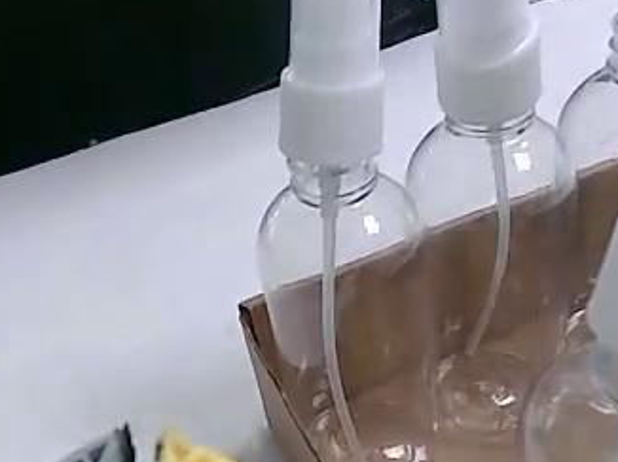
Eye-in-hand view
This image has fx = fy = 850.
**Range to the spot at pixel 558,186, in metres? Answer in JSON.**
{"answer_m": 0.231}

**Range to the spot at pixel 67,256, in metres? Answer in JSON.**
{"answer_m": 0.377}

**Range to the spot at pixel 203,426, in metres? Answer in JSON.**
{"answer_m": 0.283}

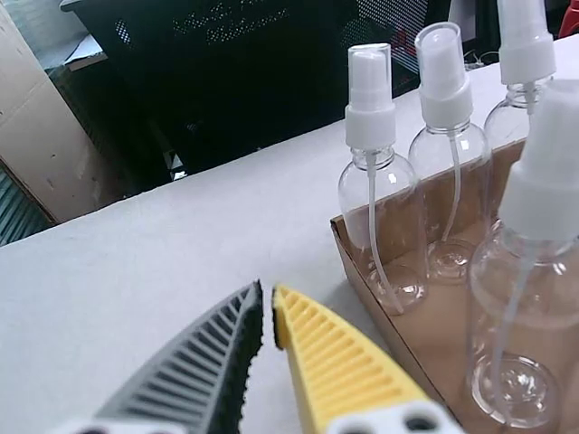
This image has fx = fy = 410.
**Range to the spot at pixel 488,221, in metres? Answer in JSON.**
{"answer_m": 0.253}

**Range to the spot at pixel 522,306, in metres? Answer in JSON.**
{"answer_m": 0.145}

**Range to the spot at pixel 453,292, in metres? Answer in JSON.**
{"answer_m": 0.246}

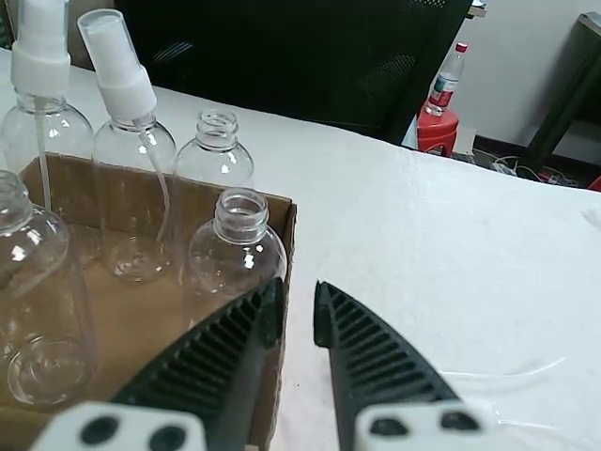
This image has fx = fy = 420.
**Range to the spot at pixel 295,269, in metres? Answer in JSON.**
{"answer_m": 0.287}

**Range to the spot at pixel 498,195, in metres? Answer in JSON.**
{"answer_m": 0.423}

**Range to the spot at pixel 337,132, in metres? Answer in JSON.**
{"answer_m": 0.452}

